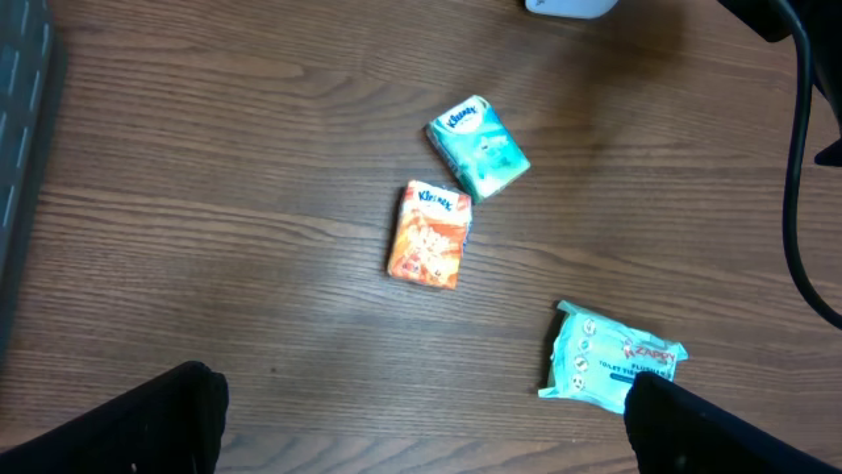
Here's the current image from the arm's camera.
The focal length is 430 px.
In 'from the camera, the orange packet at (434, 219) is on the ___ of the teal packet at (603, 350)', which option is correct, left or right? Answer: left
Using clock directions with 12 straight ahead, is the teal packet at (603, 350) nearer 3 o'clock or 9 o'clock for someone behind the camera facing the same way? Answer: 3 o'clock
